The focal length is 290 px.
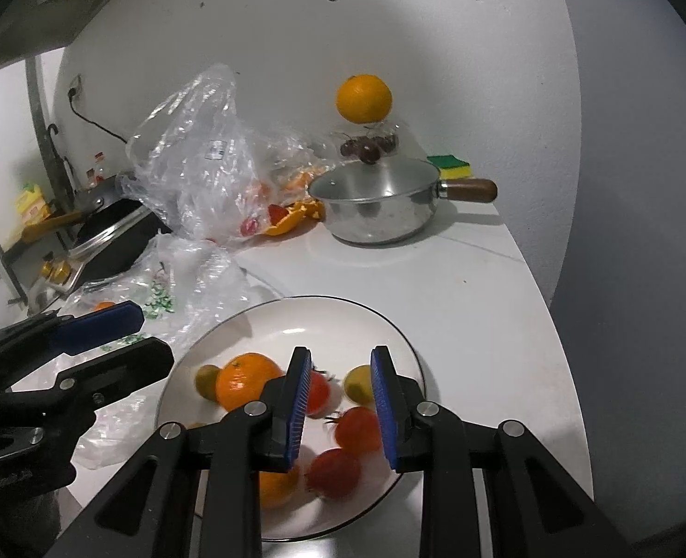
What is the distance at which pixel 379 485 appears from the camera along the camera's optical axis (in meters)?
0.111

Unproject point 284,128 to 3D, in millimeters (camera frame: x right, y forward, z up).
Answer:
(-131, 571, 337)

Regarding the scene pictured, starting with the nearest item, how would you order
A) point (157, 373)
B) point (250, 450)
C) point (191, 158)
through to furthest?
point (250, 450) < point (157, 373) < point (191, 158)

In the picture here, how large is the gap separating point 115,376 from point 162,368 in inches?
0.91

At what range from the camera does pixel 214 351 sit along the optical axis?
21.1 cm

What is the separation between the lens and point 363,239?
32.5 cm

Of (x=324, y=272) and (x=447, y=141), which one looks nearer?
(x=324, y=272)

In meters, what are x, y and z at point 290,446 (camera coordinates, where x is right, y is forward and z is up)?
(-0.014, 0.068, -0.046)

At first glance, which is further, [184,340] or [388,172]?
[388,172]

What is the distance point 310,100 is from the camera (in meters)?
0.523

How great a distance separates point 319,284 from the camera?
0.963 ft

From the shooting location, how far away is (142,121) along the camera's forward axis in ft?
1.965

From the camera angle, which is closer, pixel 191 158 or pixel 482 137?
pixel 191 158

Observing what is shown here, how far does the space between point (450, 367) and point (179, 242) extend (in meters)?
0.344

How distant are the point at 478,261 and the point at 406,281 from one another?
0.271 feet

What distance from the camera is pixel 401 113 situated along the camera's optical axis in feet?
1.655

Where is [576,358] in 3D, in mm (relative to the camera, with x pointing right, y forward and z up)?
(406, 358, -138)

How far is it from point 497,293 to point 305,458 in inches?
8.13

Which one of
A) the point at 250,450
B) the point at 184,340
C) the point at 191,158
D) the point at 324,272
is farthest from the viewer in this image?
the point at 191,158

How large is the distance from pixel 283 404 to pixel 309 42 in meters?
0.641

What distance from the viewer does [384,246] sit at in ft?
1.090

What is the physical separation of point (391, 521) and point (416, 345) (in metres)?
0.129

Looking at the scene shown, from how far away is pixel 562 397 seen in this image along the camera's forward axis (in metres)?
0.138
